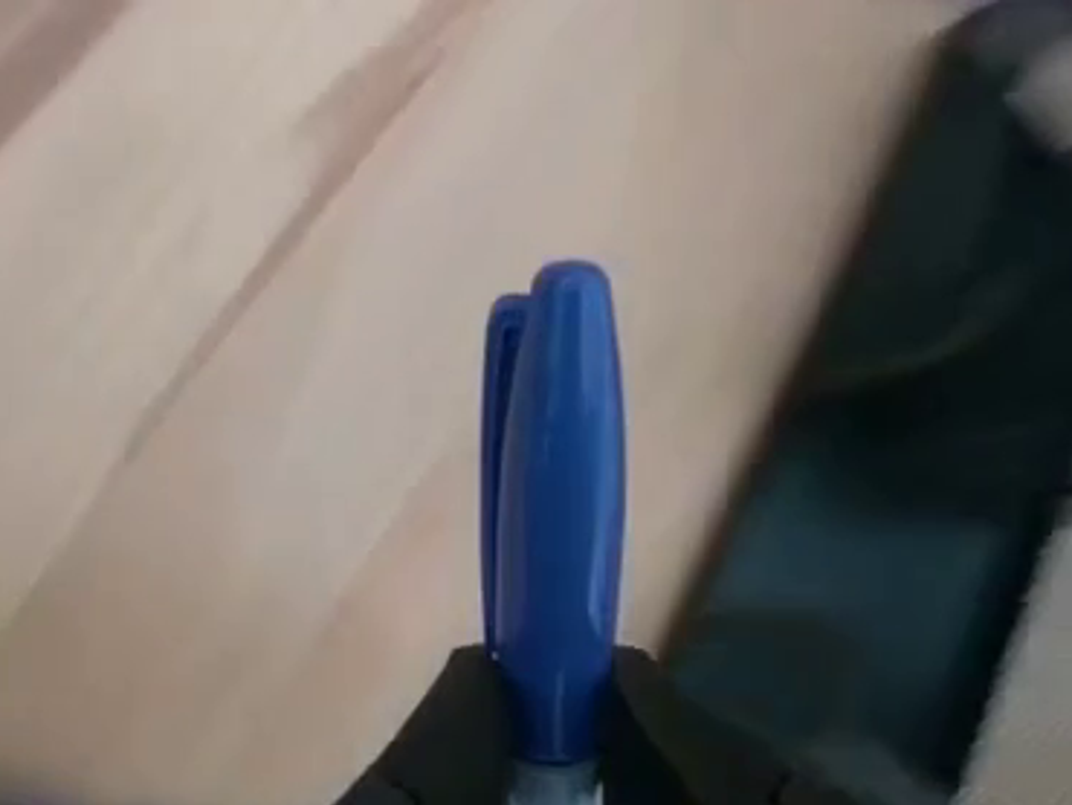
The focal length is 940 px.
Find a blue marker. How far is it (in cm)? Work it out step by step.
Position in the image: (554, 380)
Edges: (491, 652), (609, 652)
Apparent size = 609 − 491 = 118 px
Actual size ≈ 1.2 cm
Distance = focal length × actual size / apparent size = 940 × 1.2 / 118 = 9.6 cm
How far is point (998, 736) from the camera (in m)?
0.285
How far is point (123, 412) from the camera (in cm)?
17.8
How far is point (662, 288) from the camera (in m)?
0.231
